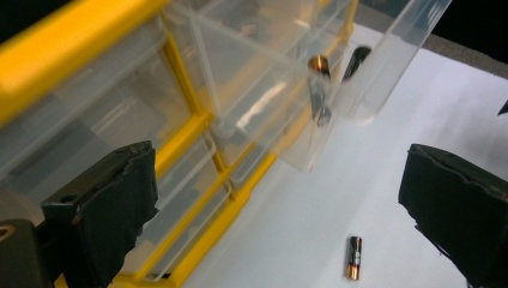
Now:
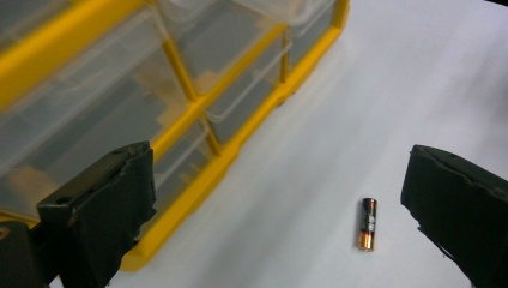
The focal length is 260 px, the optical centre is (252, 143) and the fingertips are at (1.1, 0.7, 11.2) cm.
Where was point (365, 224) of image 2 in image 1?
[352, 259]
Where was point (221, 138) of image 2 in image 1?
[235, 185]
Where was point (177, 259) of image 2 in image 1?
[200, 287]
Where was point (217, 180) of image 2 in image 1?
[231, 219]
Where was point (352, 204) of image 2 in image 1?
[343, 240]
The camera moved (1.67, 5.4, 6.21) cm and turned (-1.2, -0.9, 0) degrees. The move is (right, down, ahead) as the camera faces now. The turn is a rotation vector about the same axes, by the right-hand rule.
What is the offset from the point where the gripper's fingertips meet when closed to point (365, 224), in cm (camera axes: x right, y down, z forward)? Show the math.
Match in image 1: (352, 259)
Lens distortion: small
Without the rotation = (352, 259) rotated by (1.2, 0.9, 0) degrees = (356, 253)
Shift in y = 253 - 224 = 29 px
Pixels from centre = 253 - 143 = 110 px
Depth = (focal length * move down - pixels from centre * move ahead) / shift = (260 * 5.4 - 110 * 6.21) / 29 = (1404 - 683.1) / 29 = 720.9 / 29 = 24.9 cm
Right of the camera = (x - centre x) * depth / focal length = (365 - 252) * 24.9 / 260 = 10.8 cm
Down from the camera = (y - centre y) * depth / focal length = (224 - 143) * 24.9 / 260 = 7.8 cm
Offset = (right, down, depth) - fingertips = (10.8, 7.8, 24.9) - (1.1, 0.7, 11.2) = (9.7, 7.1, 13.7) cm
Between the fingers? no
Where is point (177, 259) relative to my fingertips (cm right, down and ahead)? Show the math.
Match in image 1: (200, 287)
Lens distortion: small
Without the rotation = (200, 287) rotated by (1.2, 0.9, 0) degrees = (205, 280)
Shift in x = 205 - 177 = 28 px
Pixels from centre = 205 - 252 = -47 px
Depth = (focal length * move right - pixels from centre * move ahead) / shift = (260 * 1.67 - (-47) * 6.21) / 28 = (434.2 - (-291.87)) / 28 = 726.07 / 28 = 25.9 cm
Right of the camera = (x - centre x) * depth / focal length = (177 - 252) * 25.9 / 260 = -7.5 cm
Down from the camera = (y - centre y) * depth / focal length = (259 - 143) * 25.9 / 260 = 11.6 cm
Offset = (right, down, depth) - fingertips = (-7.5, 11.6, 25.9) - (1.1, 0.7, 11.2) = (-8.6, 10.9, 14.7) cm
Between the fingers? no
